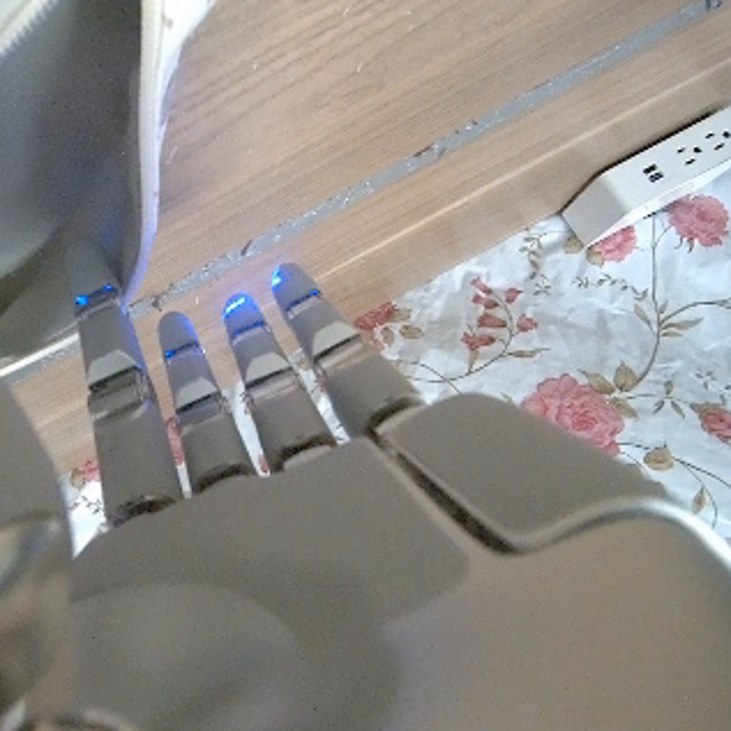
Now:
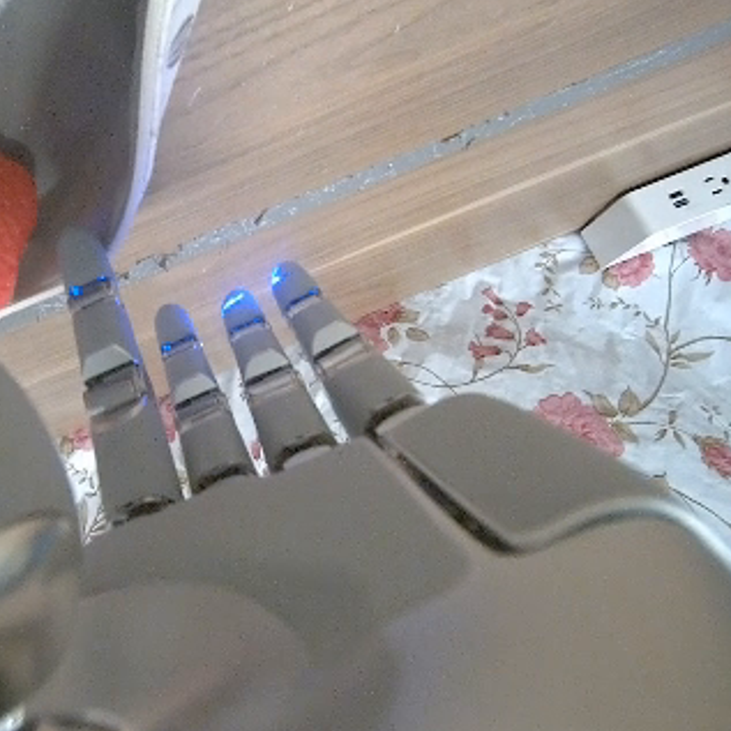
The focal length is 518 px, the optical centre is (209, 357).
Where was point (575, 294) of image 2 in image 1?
[562, 275]
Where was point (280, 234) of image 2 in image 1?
[267, 258]
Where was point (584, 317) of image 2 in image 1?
[573, 296]
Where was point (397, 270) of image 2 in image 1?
[388, 273]
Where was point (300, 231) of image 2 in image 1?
[288, 253]
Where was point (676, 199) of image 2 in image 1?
[651, 173]
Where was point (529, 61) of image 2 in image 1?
[490, 74]
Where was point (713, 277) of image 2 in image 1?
[695, 244]
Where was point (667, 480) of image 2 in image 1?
[669, 452]
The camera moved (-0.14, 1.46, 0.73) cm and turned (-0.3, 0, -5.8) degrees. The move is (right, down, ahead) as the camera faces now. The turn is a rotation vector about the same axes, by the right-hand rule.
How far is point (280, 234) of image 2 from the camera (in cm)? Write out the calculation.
In image 1: (267, 258)
Lens distortion: small, but non-square pixels can throw off triangulation
Depth ≈ 30.7 cm
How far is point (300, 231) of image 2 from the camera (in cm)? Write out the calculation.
In image 1: (288, 253)
Lens distortion: small, but non-square pixels can throw off triangulation
Depth ≈ 31.5 cm
